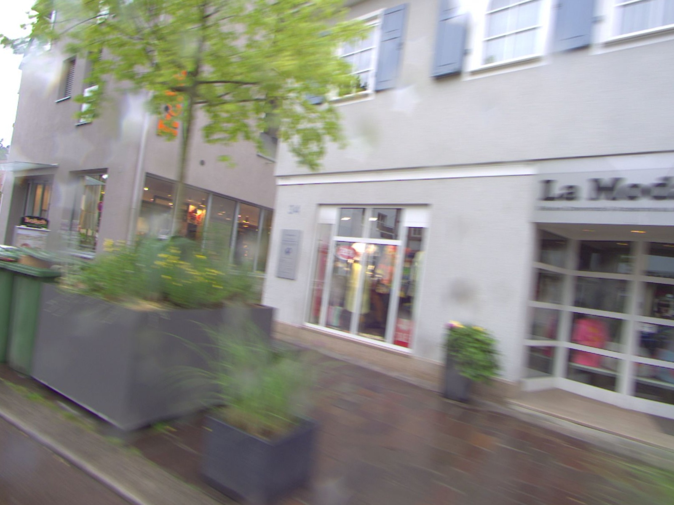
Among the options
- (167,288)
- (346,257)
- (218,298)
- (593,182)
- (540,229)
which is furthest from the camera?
(346,257)

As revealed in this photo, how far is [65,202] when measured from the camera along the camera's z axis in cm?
1304

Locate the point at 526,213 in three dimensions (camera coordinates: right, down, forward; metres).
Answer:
(2.40, -0.48, 5.20)

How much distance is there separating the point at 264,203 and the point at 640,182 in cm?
1169

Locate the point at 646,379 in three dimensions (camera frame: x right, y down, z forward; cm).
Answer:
(416, 165, 542)

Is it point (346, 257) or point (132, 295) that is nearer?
point (132, 295)

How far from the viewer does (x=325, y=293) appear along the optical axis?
7954 millimetres

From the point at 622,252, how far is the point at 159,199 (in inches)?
646

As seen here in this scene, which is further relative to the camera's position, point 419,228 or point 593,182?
point 419,228

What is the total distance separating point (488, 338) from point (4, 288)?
5.19 metres

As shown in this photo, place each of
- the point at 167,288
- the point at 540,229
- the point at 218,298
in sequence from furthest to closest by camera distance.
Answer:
1. the point at 540,229
2. the point at 218,298
3. the point at 167,288

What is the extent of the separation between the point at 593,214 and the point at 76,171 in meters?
13.5

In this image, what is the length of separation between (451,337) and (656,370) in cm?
306

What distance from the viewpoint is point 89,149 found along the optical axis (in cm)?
1229

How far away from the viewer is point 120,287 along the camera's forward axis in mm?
3378

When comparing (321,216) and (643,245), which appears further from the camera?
(321,216)

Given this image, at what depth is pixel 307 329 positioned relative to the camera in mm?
7386

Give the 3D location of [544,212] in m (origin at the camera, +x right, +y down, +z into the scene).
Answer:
(2.56, -0.48, 5.06)

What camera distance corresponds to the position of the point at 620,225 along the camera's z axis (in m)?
4.53

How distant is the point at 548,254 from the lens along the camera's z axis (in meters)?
13.1

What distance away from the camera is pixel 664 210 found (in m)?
4.28

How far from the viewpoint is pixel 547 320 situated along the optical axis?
6.59 m

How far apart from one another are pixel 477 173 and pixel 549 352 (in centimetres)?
320
